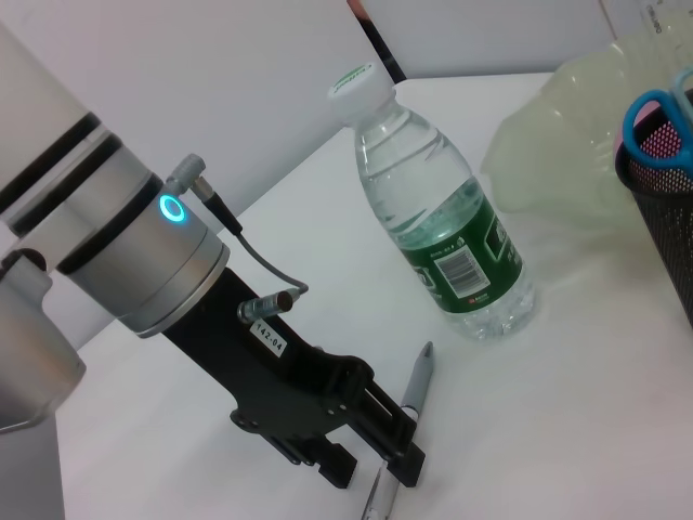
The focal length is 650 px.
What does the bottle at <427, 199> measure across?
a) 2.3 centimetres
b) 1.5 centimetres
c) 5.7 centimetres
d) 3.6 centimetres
c

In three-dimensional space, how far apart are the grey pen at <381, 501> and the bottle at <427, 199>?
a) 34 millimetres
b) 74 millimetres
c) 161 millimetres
c

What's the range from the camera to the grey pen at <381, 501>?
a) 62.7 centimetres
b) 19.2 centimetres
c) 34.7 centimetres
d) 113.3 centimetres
c

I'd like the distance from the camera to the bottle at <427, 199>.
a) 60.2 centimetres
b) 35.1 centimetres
b

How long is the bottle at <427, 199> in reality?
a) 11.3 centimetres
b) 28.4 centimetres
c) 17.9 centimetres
c

